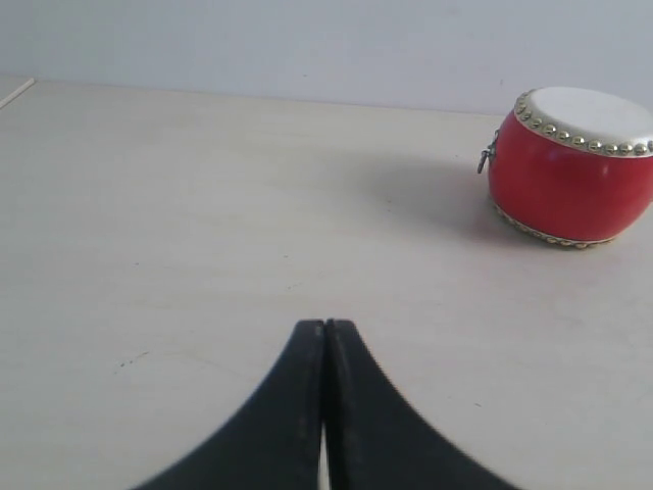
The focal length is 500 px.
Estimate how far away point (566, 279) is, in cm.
41.4
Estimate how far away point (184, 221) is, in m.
0.45
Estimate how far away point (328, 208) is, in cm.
47.4
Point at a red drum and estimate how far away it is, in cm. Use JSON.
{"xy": [569, 155], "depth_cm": 39.4}
